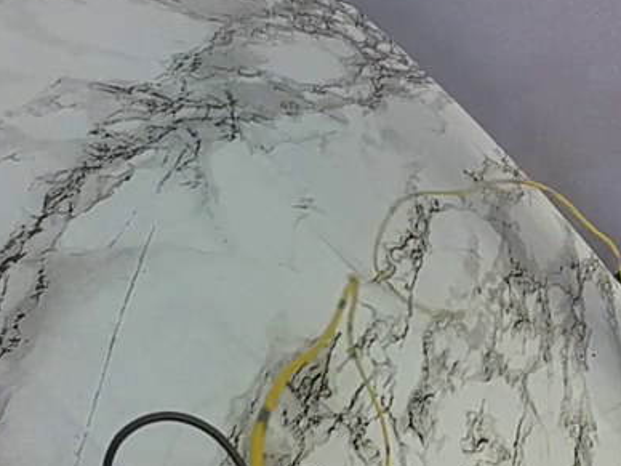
Taking depth into account, what's the distance between the point at <292, 84> and the point at <144, 215>? Tell me briefly. -> About 15.1 centimeters, straight-line.
Taking depth into account, what's the distance between the point at <301, 386> and the point at <549, 364>? Tell me briefly. -> About 18.3 centimeters, straight-line.
Taking depth into account, what's the distance between the point at <157, 434> and the point at <136, 15>? Tell me briefly. -> About 22.5 centimeters, straight-line.
The point at <292, 84> and the point at <517, 149>: which one is nearer to the camera? Tell me briefly. -> Pretty sure it's the point at <292, 84>.
How far away does the point at <157, 434> sit from the point where this was shot? Tell me briefly. -> 15.8 centimeters from the camera.
Is the distance from the camera to the point at <301, 386> smaller than the distance from the camera to the point at <549, 364>? -> Yep.
quick check: the point at <136, 15> or the point at <144, 215> closer to cam? Tell me briefly. -> The point at <144, 215> sits closer.
